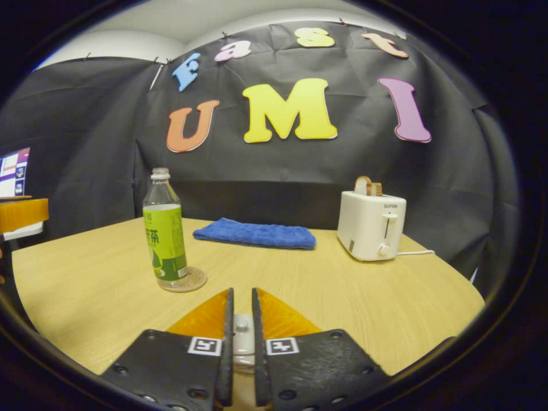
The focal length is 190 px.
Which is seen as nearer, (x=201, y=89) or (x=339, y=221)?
(x=339, y=221)

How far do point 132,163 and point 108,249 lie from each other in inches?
30.02

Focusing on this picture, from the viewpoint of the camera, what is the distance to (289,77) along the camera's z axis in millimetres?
584

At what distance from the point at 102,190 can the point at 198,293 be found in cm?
90.1

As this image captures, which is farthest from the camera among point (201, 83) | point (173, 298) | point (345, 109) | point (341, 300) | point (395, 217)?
point (201, 83)

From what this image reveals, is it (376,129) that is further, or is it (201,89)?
(201,89)

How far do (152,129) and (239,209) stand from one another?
2.523 feet

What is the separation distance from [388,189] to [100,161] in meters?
1.338

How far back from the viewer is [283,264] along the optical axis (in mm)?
382

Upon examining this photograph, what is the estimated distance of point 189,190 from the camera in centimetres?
75.1

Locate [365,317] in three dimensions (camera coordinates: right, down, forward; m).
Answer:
(0.142, 0.178, 0.187)

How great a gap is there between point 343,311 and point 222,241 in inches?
15.29

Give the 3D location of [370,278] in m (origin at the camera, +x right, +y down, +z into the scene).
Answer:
(0.199, 0.161, 0.298)

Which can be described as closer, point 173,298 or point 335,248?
point 173,298

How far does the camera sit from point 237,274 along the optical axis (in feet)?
1.049

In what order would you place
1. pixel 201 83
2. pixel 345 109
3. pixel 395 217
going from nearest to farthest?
pixel 395 217 → pixel 345 109 → pixel 201 83

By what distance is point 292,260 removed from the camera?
40.5 cm

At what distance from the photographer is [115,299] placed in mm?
159

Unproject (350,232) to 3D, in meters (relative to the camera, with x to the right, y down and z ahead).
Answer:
(0.203, 0.076, 0.441)

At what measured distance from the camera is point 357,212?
15.97 inches

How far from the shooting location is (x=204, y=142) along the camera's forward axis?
721mm

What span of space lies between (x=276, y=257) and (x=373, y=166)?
1.514ft

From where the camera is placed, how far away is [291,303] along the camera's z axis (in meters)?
0.237
